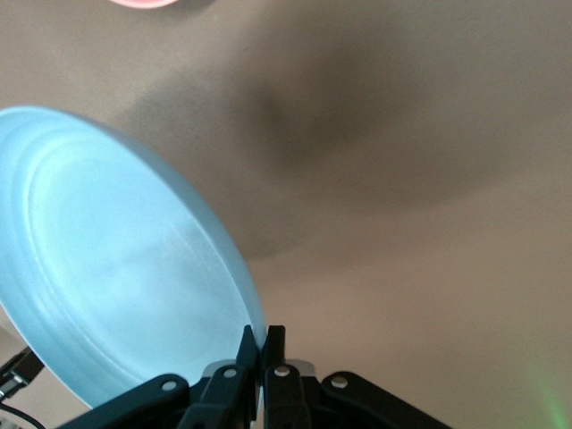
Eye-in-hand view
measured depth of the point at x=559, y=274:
33 cm
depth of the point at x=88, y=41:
31 cm
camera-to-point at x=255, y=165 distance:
34 cm
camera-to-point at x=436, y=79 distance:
26 cm
